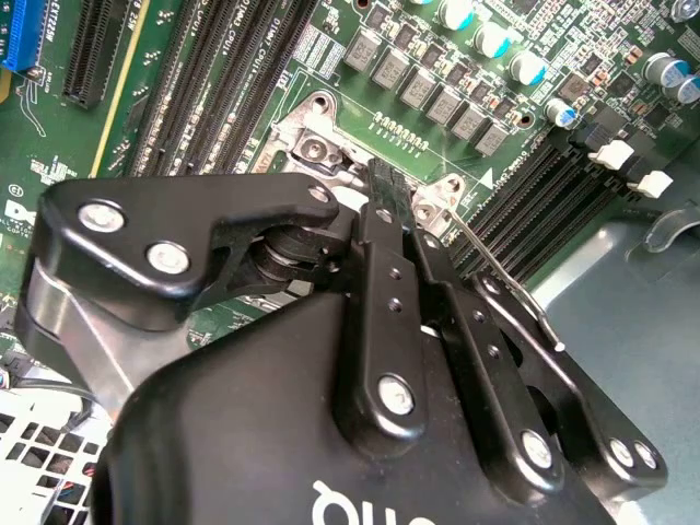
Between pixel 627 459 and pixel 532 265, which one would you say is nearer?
pixel 627 459

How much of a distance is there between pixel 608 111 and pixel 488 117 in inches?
1.56

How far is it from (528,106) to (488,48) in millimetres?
29

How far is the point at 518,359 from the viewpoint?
0.370 ft

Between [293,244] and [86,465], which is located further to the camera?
[86,465]

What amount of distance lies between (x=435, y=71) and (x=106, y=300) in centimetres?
11.8

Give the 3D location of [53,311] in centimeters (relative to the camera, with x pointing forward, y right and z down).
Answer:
(7.3, -5.0, 0.9)

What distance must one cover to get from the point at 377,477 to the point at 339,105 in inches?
4.68

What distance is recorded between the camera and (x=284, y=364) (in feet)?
0.235

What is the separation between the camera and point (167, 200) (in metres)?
0.084

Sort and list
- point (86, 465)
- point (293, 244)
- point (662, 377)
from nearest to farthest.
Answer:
1. point (293, 244)
2. point (662, 377)
3. point (86, 465)

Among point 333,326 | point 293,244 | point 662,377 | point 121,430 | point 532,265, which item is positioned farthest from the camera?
point 532,265

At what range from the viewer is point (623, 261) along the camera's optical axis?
16.8 centimetres

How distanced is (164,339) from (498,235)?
0.137m

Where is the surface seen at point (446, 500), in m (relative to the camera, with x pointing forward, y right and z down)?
(0.065, 0.015, 0.036)

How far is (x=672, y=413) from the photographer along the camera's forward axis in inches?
5.14

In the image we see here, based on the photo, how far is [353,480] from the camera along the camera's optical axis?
0.061 meters

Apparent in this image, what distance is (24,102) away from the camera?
5.71 inches

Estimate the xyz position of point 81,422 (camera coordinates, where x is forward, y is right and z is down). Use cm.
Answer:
(26.8, -16.6, 10.1)

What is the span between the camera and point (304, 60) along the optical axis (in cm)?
13.8

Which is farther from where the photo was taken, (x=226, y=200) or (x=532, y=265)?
(x=532, y=265)

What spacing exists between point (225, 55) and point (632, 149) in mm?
132

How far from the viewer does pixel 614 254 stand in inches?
6.81
